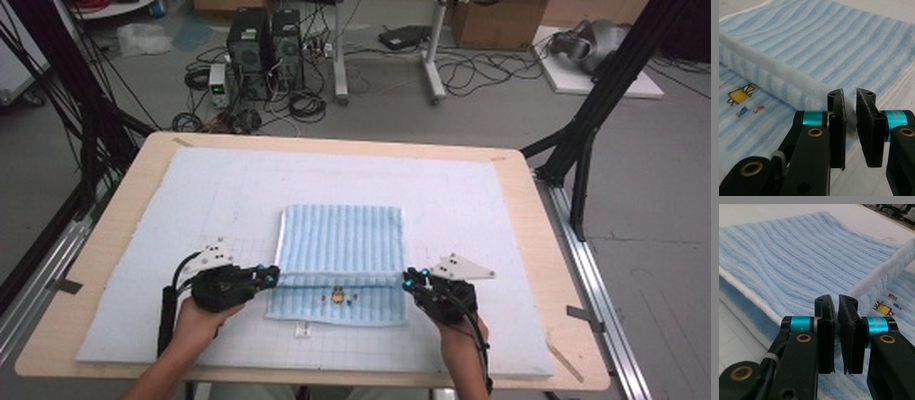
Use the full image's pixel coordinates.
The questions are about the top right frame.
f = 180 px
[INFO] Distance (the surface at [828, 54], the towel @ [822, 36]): 44 mm
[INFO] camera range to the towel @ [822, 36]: 256 mm
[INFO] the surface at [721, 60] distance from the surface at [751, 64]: 54 mm
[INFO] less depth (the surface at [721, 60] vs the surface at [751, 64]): The surface at [751, 64]
